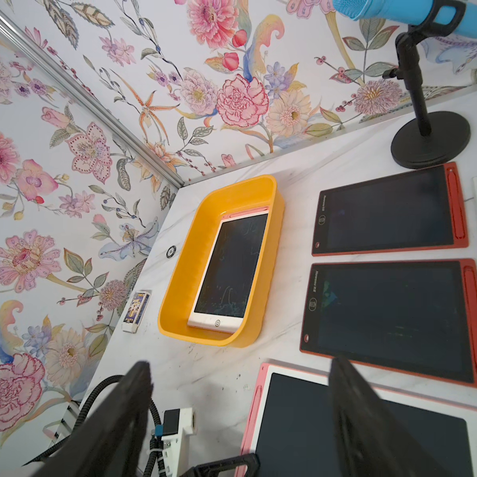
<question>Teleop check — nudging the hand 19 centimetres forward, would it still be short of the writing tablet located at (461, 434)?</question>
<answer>no</answer>
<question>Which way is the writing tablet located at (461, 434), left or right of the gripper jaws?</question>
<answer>right</answer>
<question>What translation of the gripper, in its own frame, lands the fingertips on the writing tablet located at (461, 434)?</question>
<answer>right: 23.4 centimetres, down: 21.3 centimetres, forward: 9.8 centimetres</answer>
